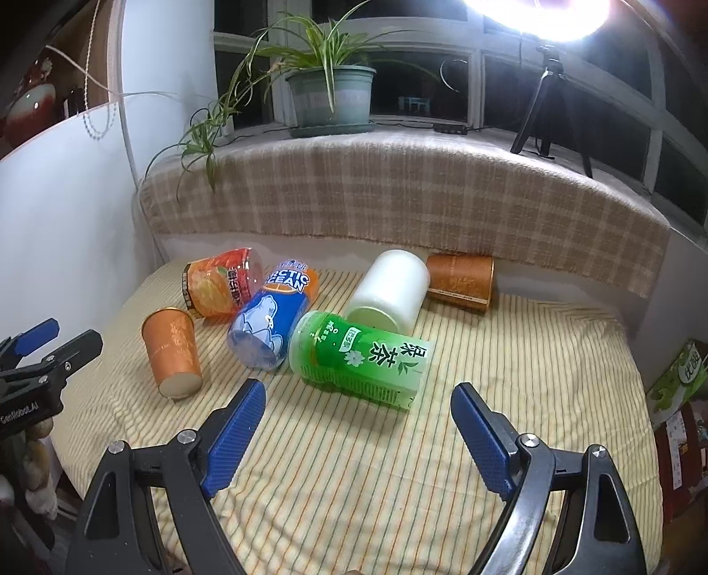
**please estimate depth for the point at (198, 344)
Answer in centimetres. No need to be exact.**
The point at (198, 344) is at a depth of 30 centimetres.

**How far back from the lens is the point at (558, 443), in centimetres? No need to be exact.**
Seen from the camera, the point at (558, 443) lies at a depth of 18 centimetres.

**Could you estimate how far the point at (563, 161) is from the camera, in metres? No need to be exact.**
Looking through the camera, the point at (563, 161) is about 0.30 metres away.

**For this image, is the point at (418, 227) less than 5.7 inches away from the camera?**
Nope.

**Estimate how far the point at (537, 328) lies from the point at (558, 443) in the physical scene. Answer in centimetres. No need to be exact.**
Measured in 3D, the distance from the point at (558, 443) to the point at (537, 328) is 16 centimetres.

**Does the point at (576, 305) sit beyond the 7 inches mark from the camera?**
Yep.

